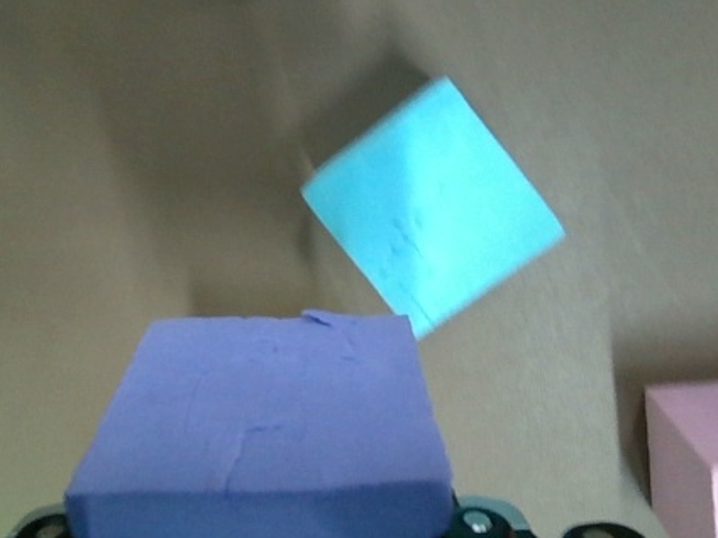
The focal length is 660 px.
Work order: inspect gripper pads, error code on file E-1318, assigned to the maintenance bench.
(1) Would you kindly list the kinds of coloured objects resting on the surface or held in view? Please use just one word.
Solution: Blocks
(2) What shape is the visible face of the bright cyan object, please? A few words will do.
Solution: Roughly a square
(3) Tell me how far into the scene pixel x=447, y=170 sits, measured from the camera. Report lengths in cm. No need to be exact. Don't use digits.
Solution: Twenty centimetres
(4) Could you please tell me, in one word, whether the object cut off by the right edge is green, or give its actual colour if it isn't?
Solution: Pink
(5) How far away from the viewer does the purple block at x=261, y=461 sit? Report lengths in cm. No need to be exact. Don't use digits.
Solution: Eleven centimetres
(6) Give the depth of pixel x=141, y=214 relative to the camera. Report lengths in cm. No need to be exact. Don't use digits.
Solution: Twenty-seven centimetres
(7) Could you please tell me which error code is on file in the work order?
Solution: The error code on file is E-1318.
